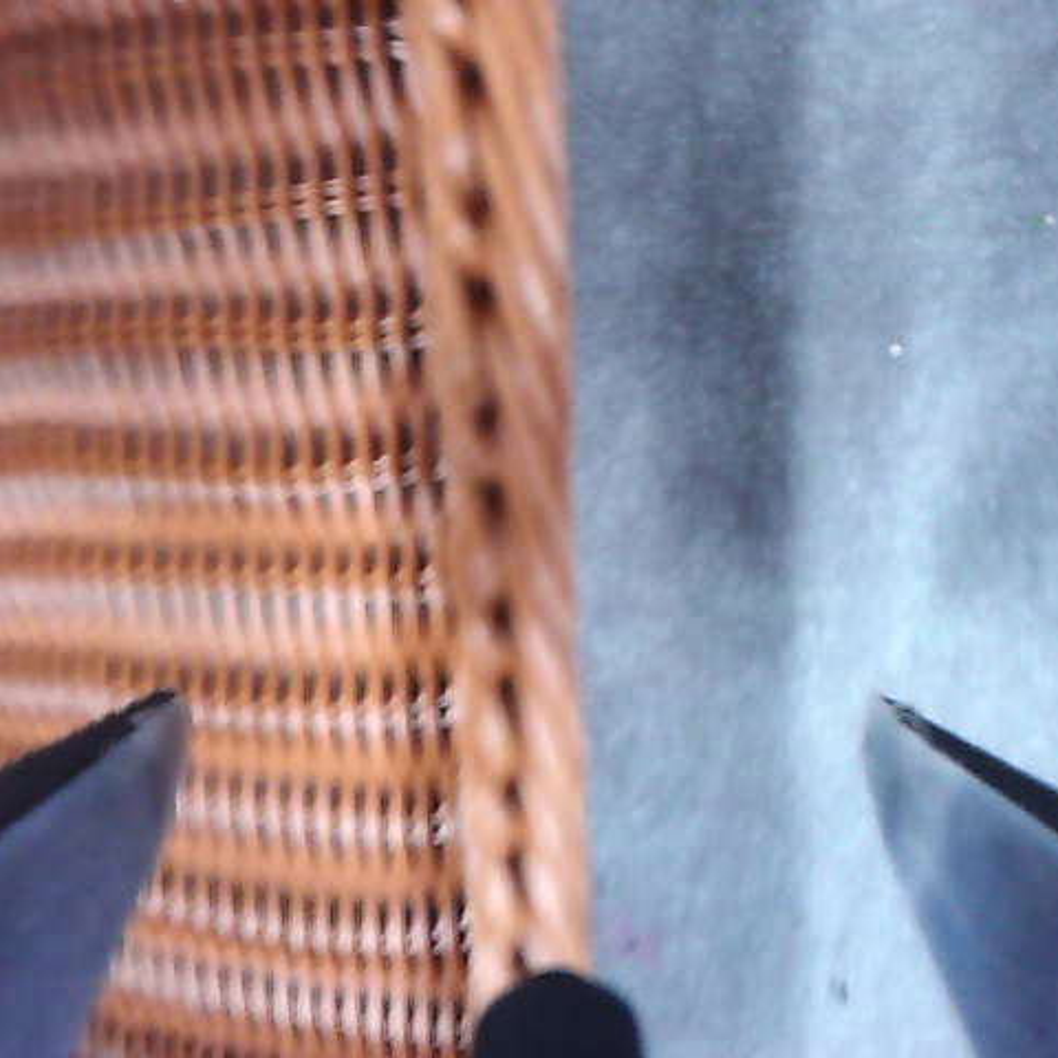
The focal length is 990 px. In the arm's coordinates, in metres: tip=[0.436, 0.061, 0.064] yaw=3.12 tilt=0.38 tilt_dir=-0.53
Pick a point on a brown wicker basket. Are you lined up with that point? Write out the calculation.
Brown wicker basket: pixel (197, 391)
Where the gripper would land: (624, 628)
Gap right in the picture ~ -0.073 m
Gap up in the picture ~ 0.040 m
Picture right, in the arm's axes = (cos(yaw), sin(yaw)) = (cos(3.12), sin(3.12)) = (-1.000, 0.022)
Picture up, in the arm's axes = (-sin(yaw), cos(yaw)) = (-0.022, -1.000)
Move = gap right * picture right + gap up * picture up = -0.073 * (-1.000, 0.022) + 0.040 * (-0.022, -1.000) = (0.072, -0.042) m
New position = tip + move = (0.436, 0.061) + (0.072, -0.042) = (0.508, 0.019) m
Distance to move = sqrt(0.072**2 + (-0.042)**2) = 0.083 m
Lined up (within 0.02 m)? 0.083 >= 0.02, so no
